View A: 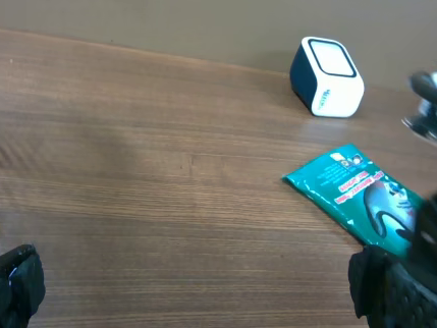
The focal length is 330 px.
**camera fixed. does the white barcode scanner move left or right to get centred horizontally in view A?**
left

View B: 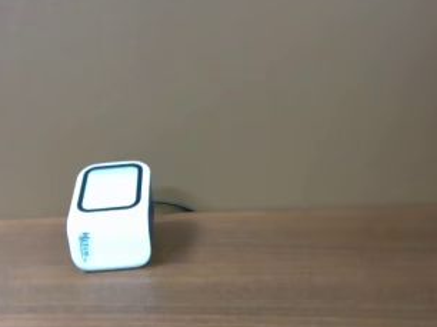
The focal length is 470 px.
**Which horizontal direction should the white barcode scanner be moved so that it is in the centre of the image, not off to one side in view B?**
right

